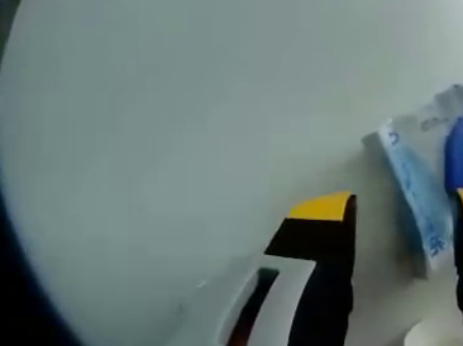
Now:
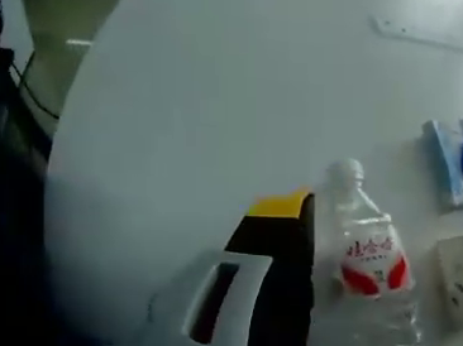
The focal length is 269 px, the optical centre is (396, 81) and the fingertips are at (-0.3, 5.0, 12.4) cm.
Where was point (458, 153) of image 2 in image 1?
[438, 160]
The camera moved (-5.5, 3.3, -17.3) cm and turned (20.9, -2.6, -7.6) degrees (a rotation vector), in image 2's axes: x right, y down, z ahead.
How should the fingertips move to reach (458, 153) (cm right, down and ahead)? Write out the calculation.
Match in image 1: (438, 160)
Lens distortion: small
With the camera's turn undone = (438, 160) rotated by (-20.9, 2.6, 7.6) degrees = (440, 294)
Shift in y = 294 - 153 = 141 px
Pixels from centre = 294 - 81 = 213 px
Depth = (focal length * move down - pixels from centre * move ahead) / shift = (269 * 3.3 - 213 * (-17.3)) / 141 = (887.7 - (-3684.9)) / 141 = 4572.6 / 141 = 32.4 cm
Right of the camera ≈ 7.9 cm
Down from the camera ≈ 9.1 cm
Offset = (right, down, depth) - fingertips = (7.9, 9.1, 32.4) - (-0.3, 5.0, 12.4) = (8.2, 4.1, 20.0) cm
Between the fingers? no
